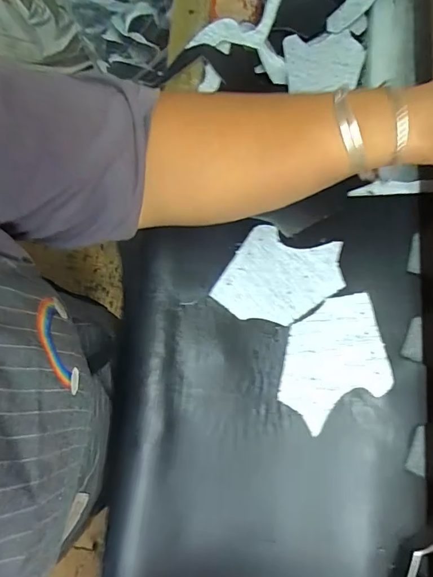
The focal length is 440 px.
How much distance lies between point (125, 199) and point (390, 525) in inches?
14.59

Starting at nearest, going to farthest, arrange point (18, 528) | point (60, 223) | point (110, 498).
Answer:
point (18, 528), point (60, 223), point (110, 498)

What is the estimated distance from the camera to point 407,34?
540 mm

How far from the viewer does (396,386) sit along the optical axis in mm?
424

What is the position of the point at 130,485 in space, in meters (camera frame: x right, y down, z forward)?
(-0.077, 0.176, 0.391)

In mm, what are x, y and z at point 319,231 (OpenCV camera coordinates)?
(110, -60, 468)

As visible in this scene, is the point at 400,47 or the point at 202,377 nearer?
the point at 202,377

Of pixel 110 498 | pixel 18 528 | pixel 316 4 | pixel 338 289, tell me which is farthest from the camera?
pixel 316 4

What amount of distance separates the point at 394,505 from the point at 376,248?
0.821ft

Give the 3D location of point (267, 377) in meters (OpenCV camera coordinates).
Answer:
(0.050, 0.088, 0.434)

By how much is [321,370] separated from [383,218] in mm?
179

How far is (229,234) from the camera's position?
0.451 meters

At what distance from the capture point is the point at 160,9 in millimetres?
878

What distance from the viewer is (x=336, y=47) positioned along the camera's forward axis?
21.79 inches

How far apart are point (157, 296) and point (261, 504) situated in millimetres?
216

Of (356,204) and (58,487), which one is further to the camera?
(356,204)

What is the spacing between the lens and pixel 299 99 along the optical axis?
0.290m

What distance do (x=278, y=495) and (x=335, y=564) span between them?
7.8 cm

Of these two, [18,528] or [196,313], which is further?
[196,313]

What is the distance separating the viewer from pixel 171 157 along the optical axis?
1.019 ft

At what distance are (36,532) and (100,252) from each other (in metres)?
1.161

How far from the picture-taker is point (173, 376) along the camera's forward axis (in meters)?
0.415

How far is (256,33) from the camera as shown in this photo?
19.04 inches
